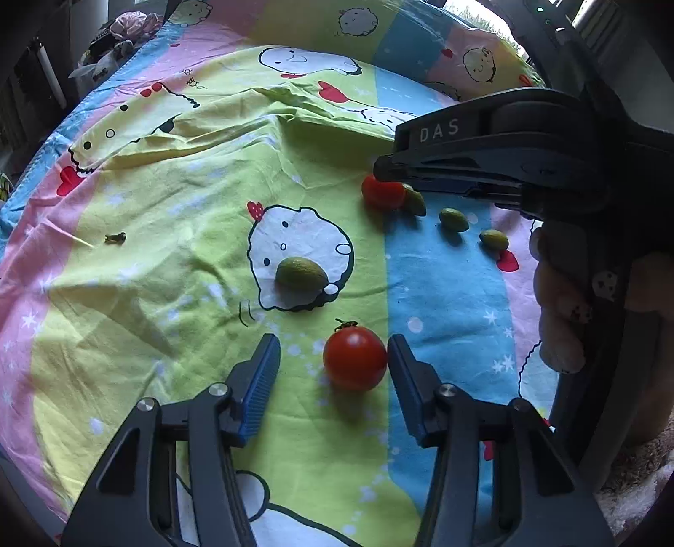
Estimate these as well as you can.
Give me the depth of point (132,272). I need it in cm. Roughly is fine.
10cm

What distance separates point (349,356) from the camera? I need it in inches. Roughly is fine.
4in

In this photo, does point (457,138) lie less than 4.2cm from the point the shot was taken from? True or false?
false

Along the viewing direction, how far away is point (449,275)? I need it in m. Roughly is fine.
0.19m

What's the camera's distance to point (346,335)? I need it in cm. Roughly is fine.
12cm

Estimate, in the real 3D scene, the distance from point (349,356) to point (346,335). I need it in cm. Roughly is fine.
1cm

